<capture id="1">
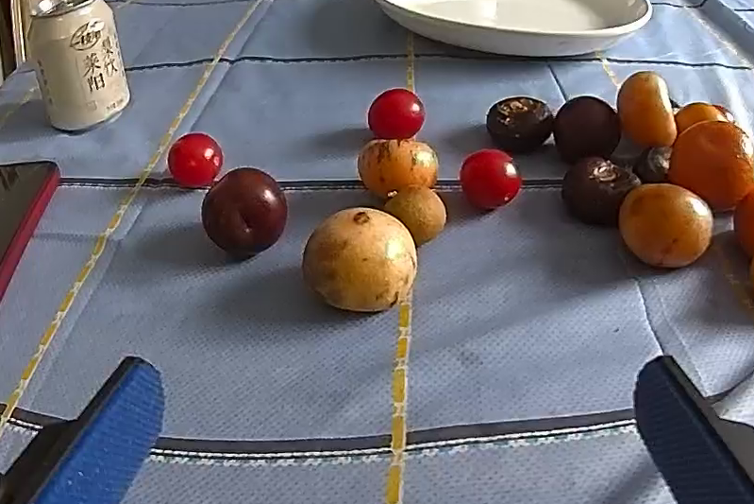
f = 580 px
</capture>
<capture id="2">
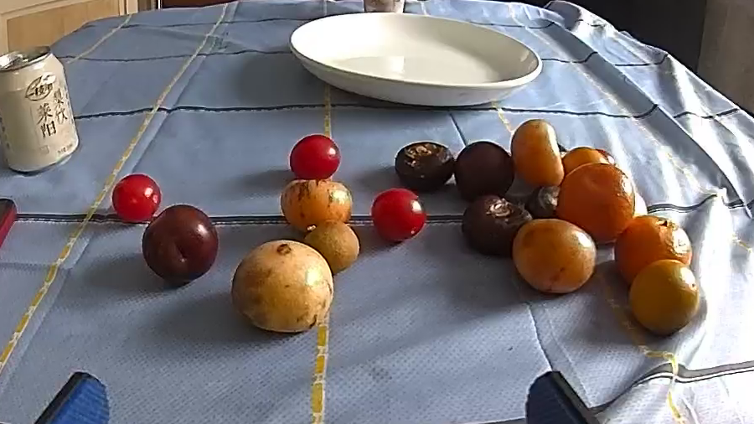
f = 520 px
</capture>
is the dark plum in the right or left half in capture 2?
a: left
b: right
a: left
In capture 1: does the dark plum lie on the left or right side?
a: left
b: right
a: left
